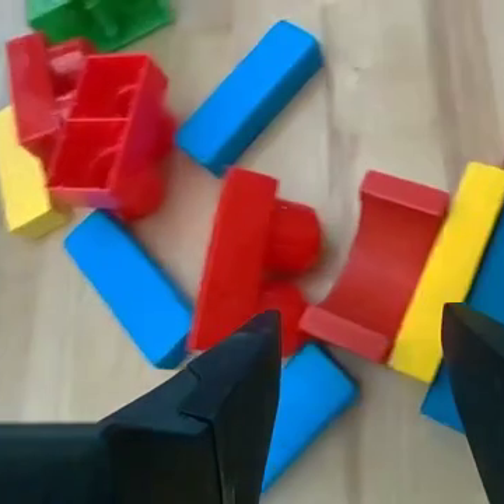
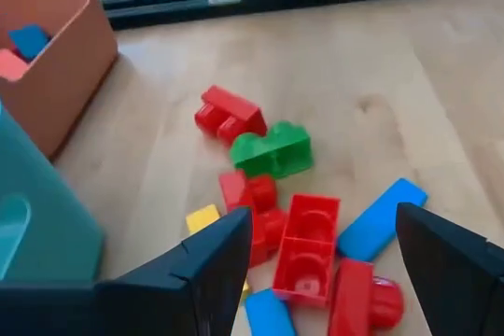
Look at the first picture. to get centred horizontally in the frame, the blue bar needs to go right.
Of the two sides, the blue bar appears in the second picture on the right.
